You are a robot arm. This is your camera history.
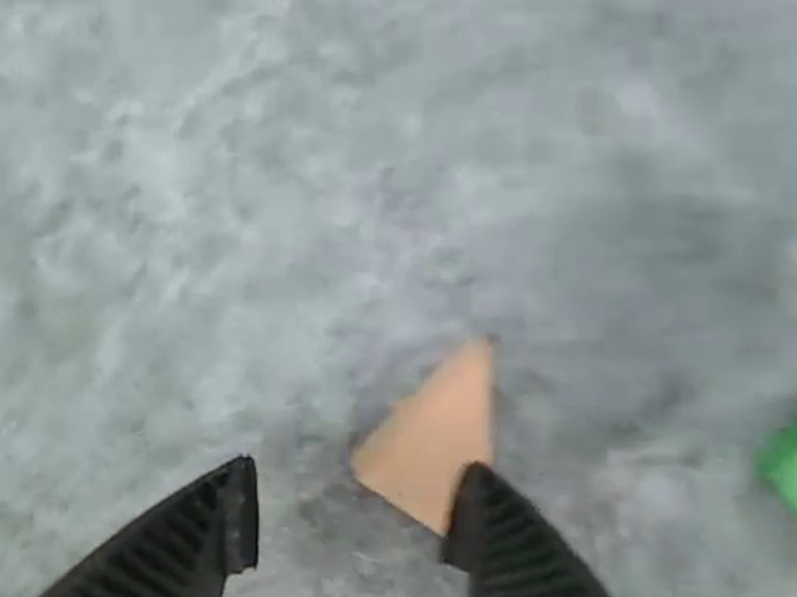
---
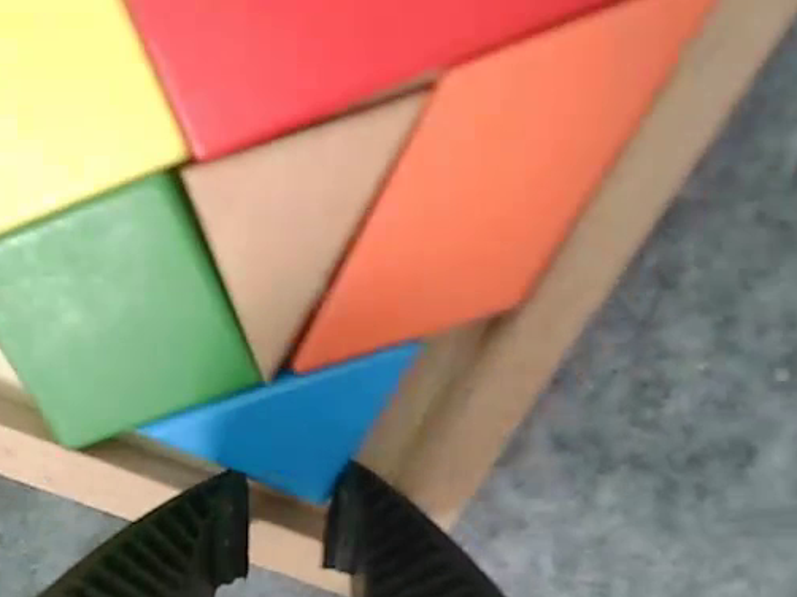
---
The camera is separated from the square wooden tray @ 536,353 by 11 centimetres.
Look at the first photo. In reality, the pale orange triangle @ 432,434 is 2 centimetres wide.
